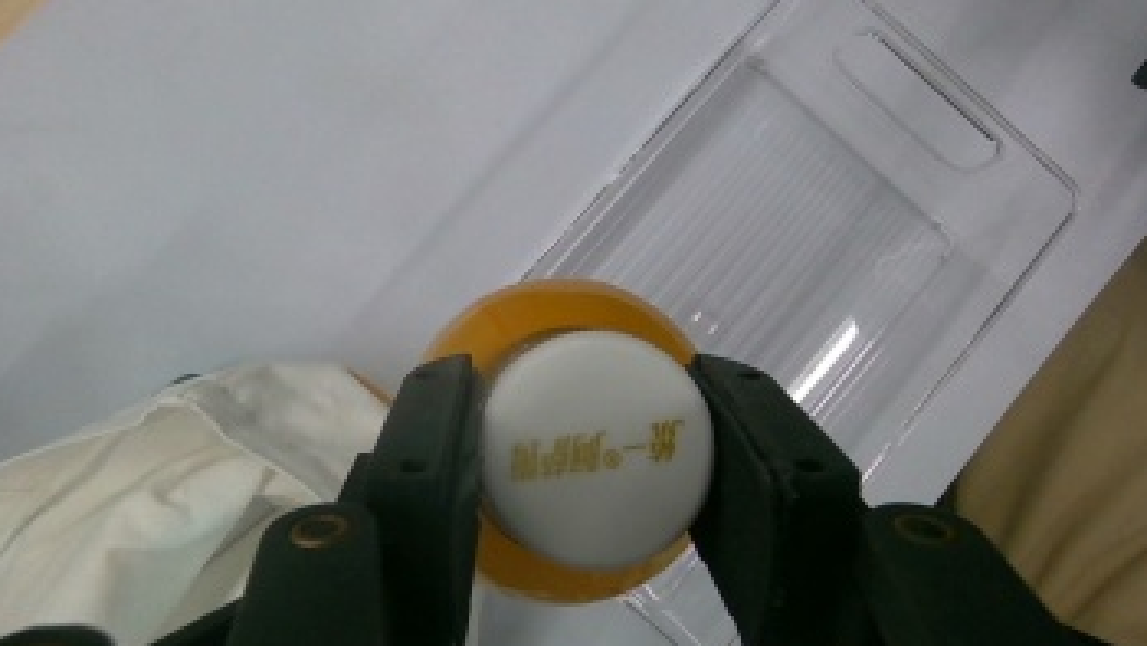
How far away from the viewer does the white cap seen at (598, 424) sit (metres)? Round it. 0.09 metres
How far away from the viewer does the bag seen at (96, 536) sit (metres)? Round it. 0.25 metres
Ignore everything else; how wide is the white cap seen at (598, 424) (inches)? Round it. 1 inch
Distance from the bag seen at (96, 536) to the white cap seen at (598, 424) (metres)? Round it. 0.23 metres
